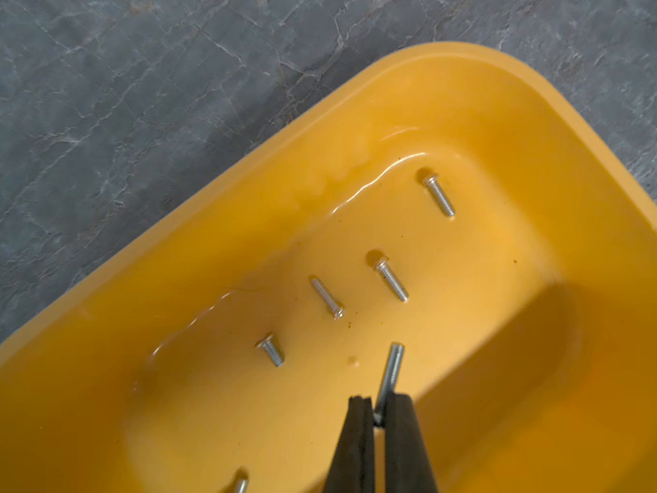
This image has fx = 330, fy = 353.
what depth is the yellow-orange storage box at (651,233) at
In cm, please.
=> Approx. 9.7 centimeters.
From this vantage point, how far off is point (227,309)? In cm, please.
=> Approx. 18.0 centimeters.
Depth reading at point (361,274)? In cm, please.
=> Approx. 17.0 centimeters.
